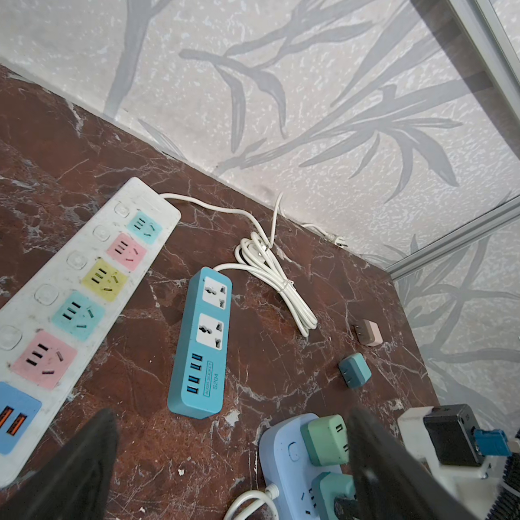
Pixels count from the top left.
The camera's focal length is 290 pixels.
Which way should the long white power strip at 20,324 slide to get closer to the centre of the photo, left or right?
Right

Looking through the camera, which side of the long white power strip at 20,324 does the turquoise power strip at 200,351 not sit on, left or right?
Left

